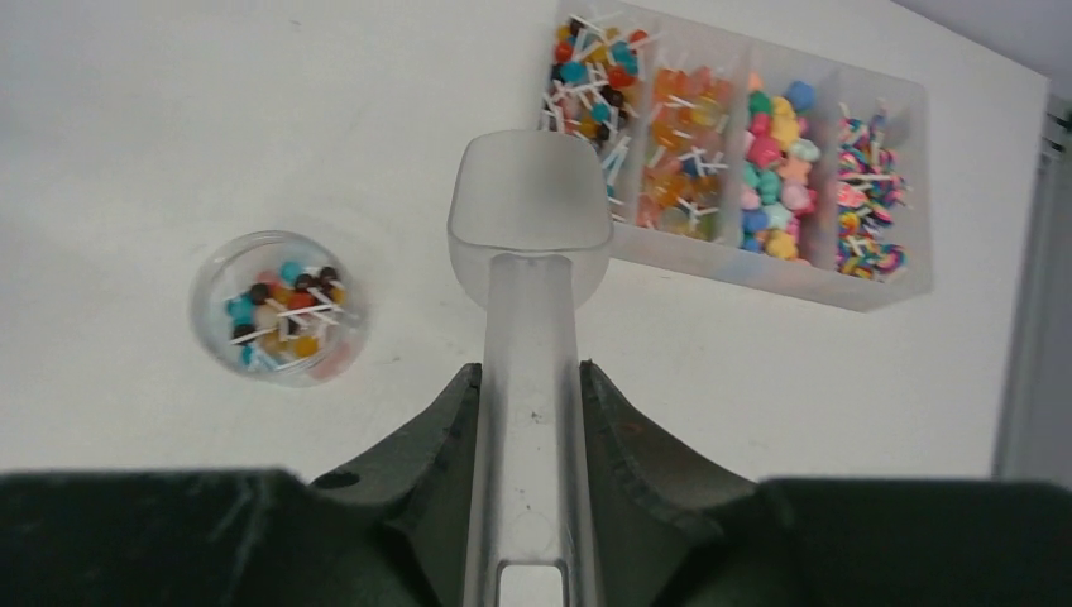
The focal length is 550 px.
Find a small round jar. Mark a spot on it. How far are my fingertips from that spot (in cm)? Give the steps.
Where the fingertips would meet: at (532, 373), depth ~ 14.9 cm
Small round jar: at (277, 315), depth ~ 33.1 cm
Forward = object depth - fingertip depth = 33.1 - 14.9 = 18.2 cm
Right of the fingertips ~ -15.7 cm
Down from the fingertips ~ -1.3 cm
Total distance = sqrt(forward**2 + right**2 + down**2) = sqrt(18.2**2 + (-15.7)**2 + (-1.3)**2) = 24.1 cm
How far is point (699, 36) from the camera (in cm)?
39.7
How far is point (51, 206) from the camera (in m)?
0.35
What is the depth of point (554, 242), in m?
0.16
